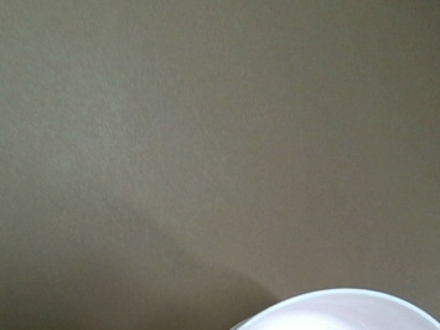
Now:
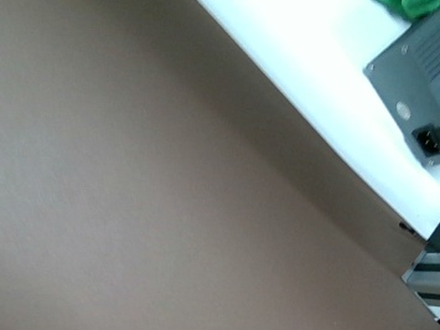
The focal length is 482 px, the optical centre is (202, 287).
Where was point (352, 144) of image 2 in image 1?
out of view
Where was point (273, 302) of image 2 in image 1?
[408, 21]
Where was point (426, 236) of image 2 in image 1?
out of view
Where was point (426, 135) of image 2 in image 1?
out of view
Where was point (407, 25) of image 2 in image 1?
out of view
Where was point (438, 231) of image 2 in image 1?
out of view
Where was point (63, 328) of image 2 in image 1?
[79, 59]
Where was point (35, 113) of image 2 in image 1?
out of view
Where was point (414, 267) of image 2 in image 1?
out of view
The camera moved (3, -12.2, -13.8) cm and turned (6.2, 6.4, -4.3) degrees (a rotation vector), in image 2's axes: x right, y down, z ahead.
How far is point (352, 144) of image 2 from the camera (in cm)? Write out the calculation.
Match in image 1: out of view, so can't triangulate
Depth by eye ~ 44.9 cm
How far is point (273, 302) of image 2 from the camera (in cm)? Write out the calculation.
Match in image 1: (408, 21)
Lens distortion: small
With the camera's turn undone = (408, 21) rotated by (-6.2, -6.4, 4.3) degrees = (354, 107)
Disparity in y = 107 - 302 = -195 px
Pixels from centre = 107 - 287 = -180 px
Depth = (focal length * move down - pixels from centre * move ahead) / disparity = (482 * (-12.2) - (-180) * (-13.8)) / (-195) = (-5880.4 - 2484) / (-195) = -8364.4 / (-195) = 42.9 cm
